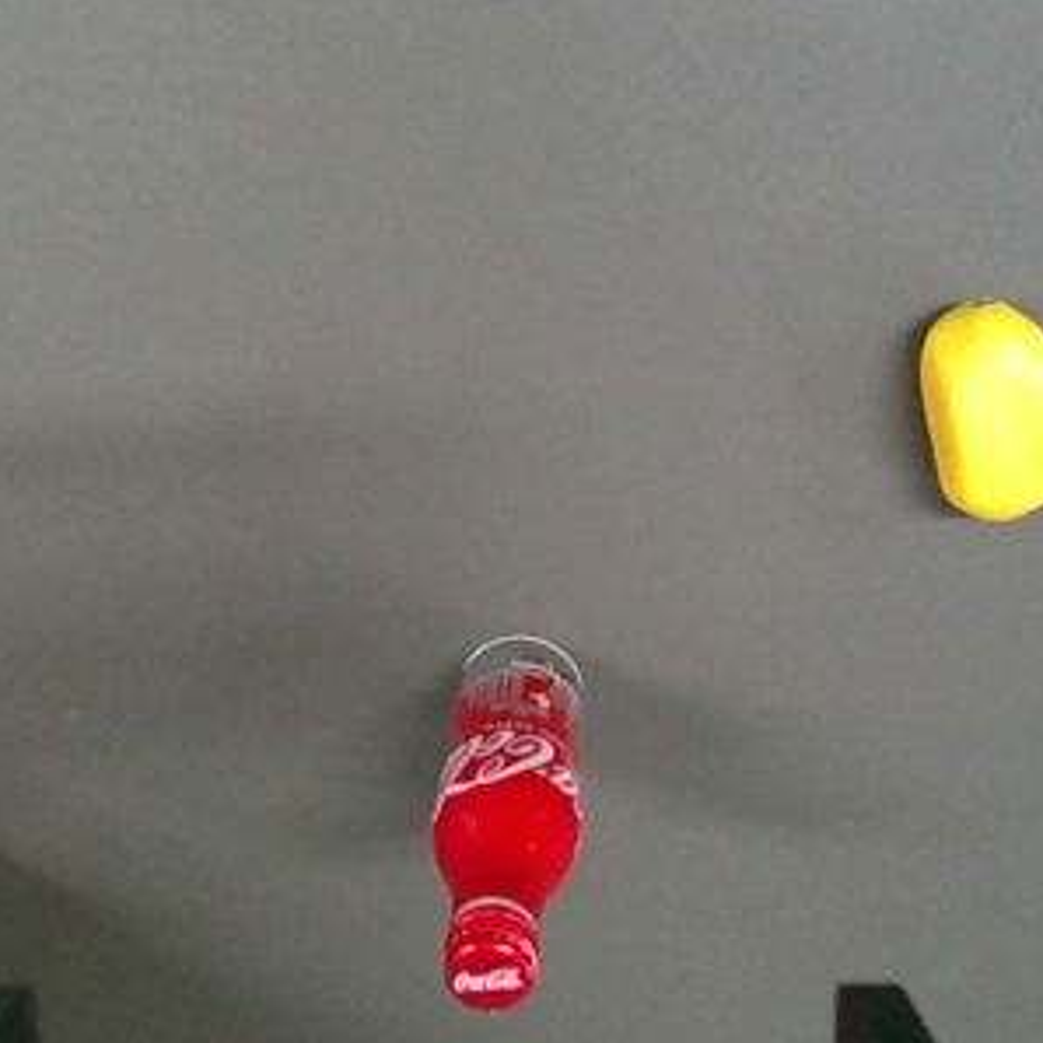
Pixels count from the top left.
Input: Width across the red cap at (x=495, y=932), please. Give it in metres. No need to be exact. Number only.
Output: 0.03
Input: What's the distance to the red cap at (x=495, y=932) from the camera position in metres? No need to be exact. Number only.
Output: 0.40
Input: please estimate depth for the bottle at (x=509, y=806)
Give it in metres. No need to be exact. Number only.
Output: 0.45
